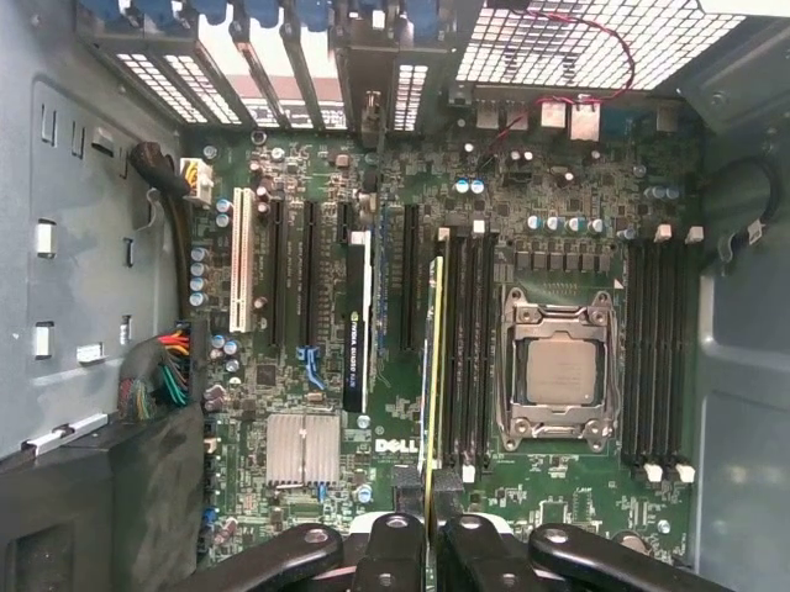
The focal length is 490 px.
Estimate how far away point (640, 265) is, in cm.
31.0
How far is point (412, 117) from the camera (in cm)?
27.4
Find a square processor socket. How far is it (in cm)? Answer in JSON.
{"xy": [561, 363], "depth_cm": 30.3}
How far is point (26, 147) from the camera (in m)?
0.171
